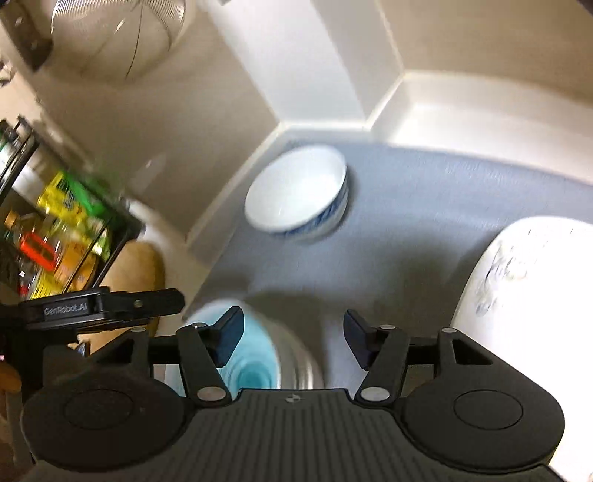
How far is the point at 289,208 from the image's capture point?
0.337 m

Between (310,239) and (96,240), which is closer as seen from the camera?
(310,239)

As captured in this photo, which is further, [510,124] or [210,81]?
[210,81]

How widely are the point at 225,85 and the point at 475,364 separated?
0.422m

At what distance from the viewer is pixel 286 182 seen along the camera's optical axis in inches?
14.36

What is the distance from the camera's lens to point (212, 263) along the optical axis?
38.2 cm

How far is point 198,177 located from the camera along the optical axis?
14.94 inches

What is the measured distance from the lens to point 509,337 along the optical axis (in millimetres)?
138

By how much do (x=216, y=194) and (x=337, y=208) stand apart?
8.05 inches

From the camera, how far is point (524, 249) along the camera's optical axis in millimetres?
157

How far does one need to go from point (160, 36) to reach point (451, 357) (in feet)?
1.360

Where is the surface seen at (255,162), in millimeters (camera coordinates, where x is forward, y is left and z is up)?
(424, 64, 134)

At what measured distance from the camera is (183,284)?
1.284 ft

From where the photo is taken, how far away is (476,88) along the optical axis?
11.25 inches

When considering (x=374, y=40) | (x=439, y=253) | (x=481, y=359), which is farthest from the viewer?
(x=374, y=40)

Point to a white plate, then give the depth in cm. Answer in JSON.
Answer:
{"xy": [530, 281], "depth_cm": 14.9}

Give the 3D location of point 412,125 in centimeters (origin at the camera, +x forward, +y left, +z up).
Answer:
(36.7, -17.8, 18.5)

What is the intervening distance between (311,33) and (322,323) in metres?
0.322
